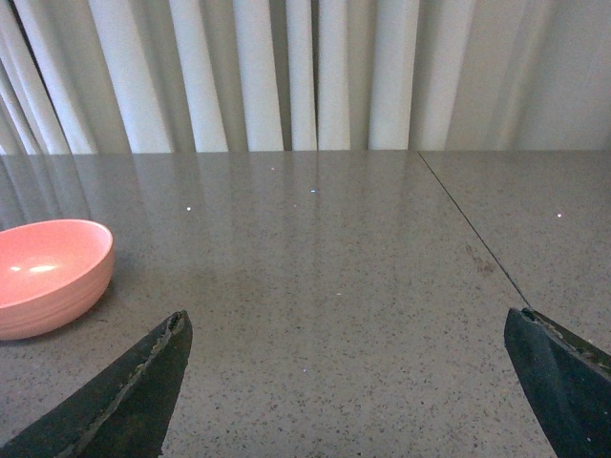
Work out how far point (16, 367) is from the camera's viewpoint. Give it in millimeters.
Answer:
approximately 288 millimeters
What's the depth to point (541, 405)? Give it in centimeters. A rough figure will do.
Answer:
approximately 9 centimeters
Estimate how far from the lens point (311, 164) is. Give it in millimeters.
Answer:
approximately 661 millimeters
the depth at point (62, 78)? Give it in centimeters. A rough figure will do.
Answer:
approximately 66 centimeters
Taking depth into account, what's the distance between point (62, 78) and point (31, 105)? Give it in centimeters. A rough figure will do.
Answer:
approximately 8 centimeters
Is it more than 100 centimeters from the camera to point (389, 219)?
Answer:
no
